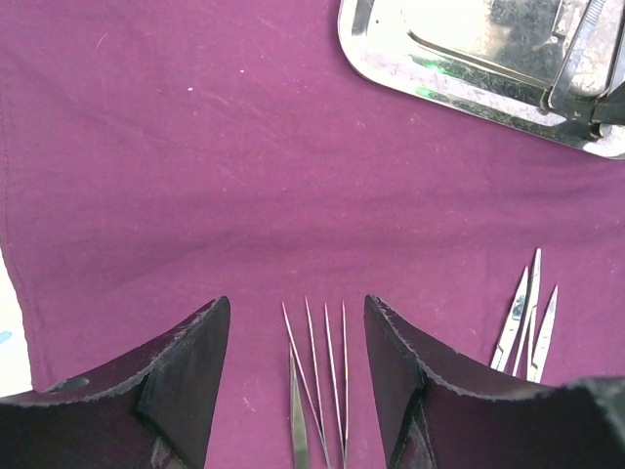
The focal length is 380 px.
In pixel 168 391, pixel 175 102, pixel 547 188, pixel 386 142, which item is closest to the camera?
pixel 168 391

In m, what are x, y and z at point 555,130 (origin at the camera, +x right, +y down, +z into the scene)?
(0.170, -0.077, 0.270)

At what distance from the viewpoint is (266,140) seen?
24.1cm

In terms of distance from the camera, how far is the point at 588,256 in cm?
29.0

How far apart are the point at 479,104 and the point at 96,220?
0.261 meters

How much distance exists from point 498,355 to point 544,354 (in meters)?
0.041

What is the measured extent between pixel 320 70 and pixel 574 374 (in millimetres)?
304

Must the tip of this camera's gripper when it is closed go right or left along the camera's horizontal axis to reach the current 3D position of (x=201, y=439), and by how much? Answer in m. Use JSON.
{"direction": "left", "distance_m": 0.025}

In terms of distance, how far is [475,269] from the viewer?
0.906 feet

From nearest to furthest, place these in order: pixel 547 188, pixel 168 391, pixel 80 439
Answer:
pixel 80 439 < pixel 168 391 < pixel 547 188

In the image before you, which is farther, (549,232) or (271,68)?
(549,232)

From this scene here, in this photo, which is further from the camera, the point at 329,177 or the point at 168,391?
the point at 329,177

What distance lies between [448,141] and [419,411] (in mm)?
222

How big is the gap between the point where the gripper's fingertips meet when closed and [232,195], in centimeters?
11.7

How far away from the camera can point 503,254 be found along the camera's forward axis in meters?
0.278

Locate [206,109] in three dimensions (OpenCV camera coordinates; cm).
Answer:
(-6.9, -7.8, 23.3)

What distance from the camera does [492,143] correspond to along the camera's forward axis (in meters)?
0.265

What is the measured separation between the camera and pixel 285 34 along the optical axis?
23.5cm

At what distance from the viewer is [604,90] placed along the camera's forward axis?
0.272 meters

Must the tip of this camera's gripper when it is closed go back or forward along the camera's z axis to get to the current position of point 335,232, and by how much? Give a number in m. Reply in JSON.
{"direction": "forward", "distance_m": 0.108}

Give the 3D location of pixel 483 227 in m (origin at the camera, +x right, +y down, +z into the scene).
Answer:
(0.119, -0.008, 0.272)

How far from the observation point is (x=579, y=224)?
0.285m

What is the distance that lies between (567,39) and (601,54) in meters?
0.028

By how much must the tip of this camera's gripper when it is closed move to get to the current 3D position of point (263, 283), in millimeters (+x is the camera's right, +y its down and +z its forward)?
(-29, 6, 105)

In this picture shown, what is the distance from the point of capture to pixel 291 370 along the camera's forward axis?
10.40 inches

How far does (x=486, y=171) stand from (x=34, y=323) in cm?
31.3

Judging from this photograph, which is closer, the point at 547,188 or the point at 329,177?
the point at 329,177
